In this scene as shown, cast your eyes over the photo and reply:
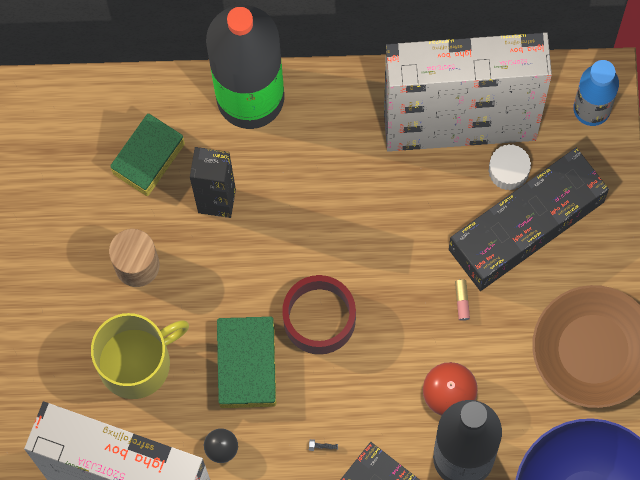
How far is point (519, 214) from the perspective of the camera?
3.304m

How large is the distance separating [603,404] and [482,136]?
371 mm

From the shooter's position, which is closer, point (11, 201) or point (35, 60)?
point (11, 201)

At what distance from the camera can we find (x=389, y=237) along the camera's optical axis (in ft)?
11.059

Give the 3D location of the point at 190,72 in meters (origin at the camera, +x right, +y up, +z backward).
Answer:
(-0.167, 0.216, -3.427)

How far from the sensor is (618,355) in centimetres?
332.6

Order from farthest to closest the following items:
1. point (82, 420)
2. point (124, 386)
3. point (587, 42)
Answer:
point (587, 42) > point (124, 386) > point (82, 420)

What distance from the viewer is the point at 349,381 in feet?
10.916

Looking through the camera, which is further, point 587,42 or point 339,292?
point 587,42

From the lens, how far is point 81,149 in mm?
3404

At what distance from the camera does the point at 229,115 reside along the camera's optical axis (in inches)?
132.89

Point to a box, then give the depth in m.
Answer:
(213, 182), 3.217 m

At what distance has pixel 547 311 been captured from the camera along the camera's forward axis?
130.82 inches

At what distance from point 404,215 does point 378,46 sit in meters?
0.456

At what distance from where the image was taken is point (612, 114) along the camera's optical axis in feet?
11.173

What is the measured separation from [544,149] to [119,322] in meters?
0.587

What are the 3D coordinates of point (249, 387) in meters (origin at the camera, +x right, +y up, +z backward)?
(-0.087, -0.183, -3.294)

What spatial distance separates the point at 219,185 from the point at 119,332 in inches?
9.85
